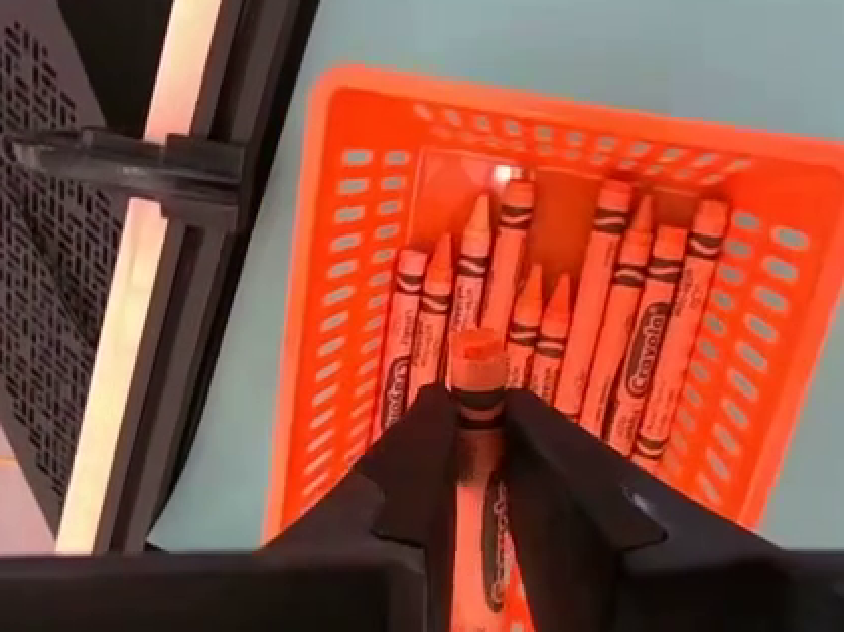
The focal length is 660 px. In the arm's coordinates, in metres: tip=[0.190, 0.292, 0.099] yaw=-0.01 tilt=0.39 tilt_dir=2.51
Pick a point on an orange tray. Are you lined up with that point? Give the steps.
Orange tray: at (776, 164)
Spot straight below the gripper: (547, 340)
Offset right in the image: about 0.050 m
Offset up in the image: about 0.044 m
Image right, in the arm's axes = (cos(yaw), sin(yaw)) = (cos(-0.01), sin(-0.01)) = (1.000, -0.010)
Image up, in the arm's axes = (-sin(yaw), cos(yaw)) = (0.010, 1.000)
Move = offset right * image right + offset up * image up = 0.050 * (1.000, -0.010) + 0.044 * (0.010, 1.000) = (0.050, 0.043) m
Goal = tip + move = (0.190, 0.292) + (0.050, 0.043) = (0.240, 0.335) m
Distance to move = sqrt(0.050^2 + 0.043^2) = 0.066 m
Lined up (within 0.02 m)? 0.066 >= 0.02, so no
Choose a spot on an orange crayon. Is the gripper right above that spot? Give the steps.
Orange crayon: at (478, 371)
Spot straight below the gripper: (547, 340)
Offset right in the image: about 0.003 m
Offset up in the image: about 0.011 m (measured in the arm's xy plane; from this camera angle, the point appears below the landing spot)
Image right, in the arm's axes = (cos(yaw), sin(yaw)) = (cos(-0.01), sin(-0.01)) = (1.000, -0.010)
Image up, in the arm's axes = (-sin(yaw), cos(yaw)) = (0.010, 1.000)
Move = offset right * image right + offset up * image up = 0.003 * (1.000, -0.010) + 0.011 * (0.010, 1.000) = (0.003, 0.011) m
Goal = tip + move = (0.190, 0.292) + (0.003, 0.011) = (0.193, 0.303) m
Distance to move = sqrt(0.003^2 + 0.011^2) = 0.011 m
Lined up (within 0.02 m)? 0.011 < 0.02, so yes
